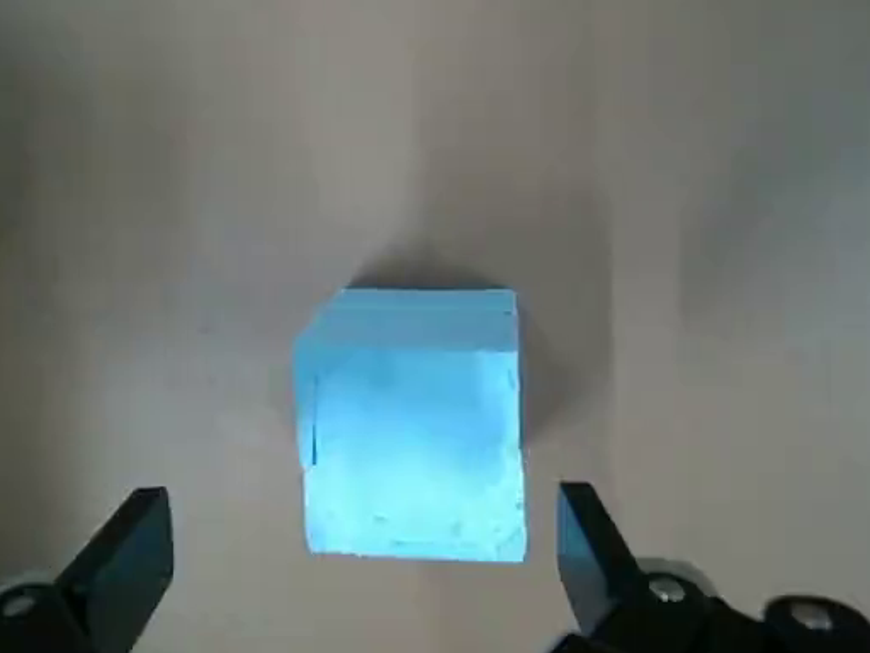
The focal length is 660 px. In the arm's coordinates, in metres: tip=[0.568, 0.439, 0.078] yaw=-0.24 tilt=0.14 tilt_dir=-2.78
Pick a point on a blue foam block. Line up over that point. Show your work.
Blue foam block: pixel (413, 424)
Where the gripper would land: (373, 478)
Offset right in the picture ≈ 0.010 m
Offset up in the picture ≈ 0.015 m
Picture right, in the arm's axes = (cos(yaw), sin(yaw)) = (cos(-0.24), sin(-0.24)) = (0.971, -0.238)
Picture up, in the arm's axes = (-sin(yaw), cos(yaw)) = (0.238, 0.971)
Move = offset right × picture right + offset up × picture up = 0.010 × (0.971, -0.238) + 0.015 × (0.238, 0.971) = (0.013, 0.012) m
Target = tip + move = (0.568, 0.439) + (0.013, 0.012) = (0.581, 0.451) m
Distance to move = √(0.013² + 0.012²) = 0.018 m
Already lined up (within 0.02 m)? 0.018 < 0.02, so yes
